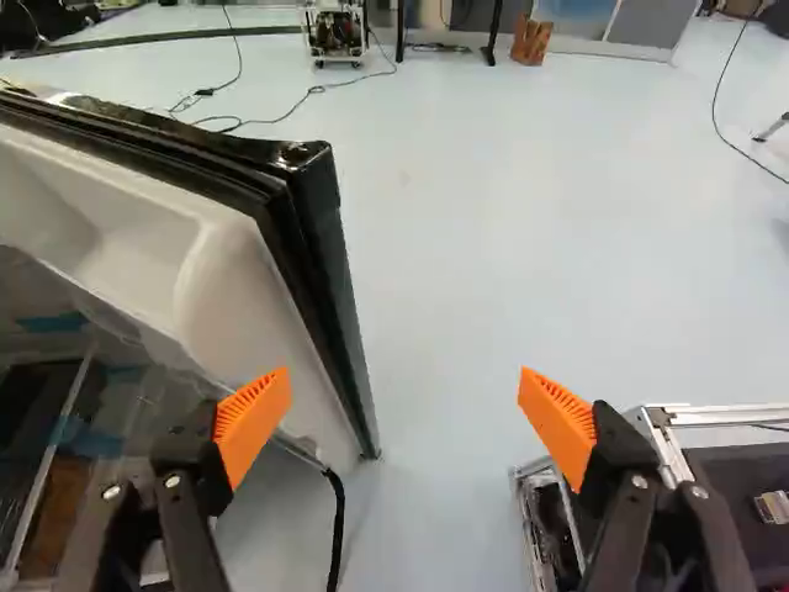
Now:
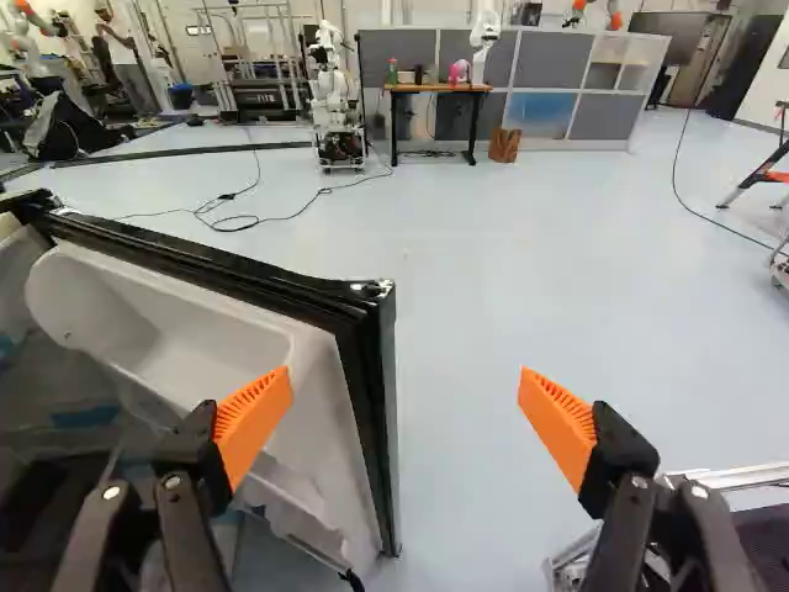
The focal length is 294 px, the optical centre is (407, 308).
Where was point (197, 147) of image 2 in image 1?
[171, 32]
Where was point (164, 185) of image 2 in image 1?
[134, 78]
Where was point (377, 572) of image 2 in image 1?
[359, 472]
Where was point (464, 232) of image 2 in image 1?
[472, 148]
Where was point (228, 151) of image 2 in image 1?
[205, 36]
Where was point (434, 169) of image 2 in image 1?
[446, 68]
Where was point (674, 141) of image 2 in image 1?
[723, 58]
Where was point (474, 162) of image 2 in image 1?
[493, 62]
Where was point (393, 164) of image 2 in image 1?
[398, 59]
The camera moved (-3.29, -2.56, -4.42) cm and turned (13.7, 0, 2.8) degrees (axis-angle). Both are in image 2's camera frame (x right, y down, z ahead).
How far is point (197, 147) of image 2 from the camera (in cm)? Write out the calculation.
Match in image 1: (171, 32)
Lens distortion: too large to triangulate
Depth by eye ≈ 398.8 cm
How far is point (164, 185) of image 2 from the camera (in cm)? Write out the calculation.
Match in image 1: (134, 78)
Lens distortion: too large to triangulate
Depth by eye ≈ 285.0 cm
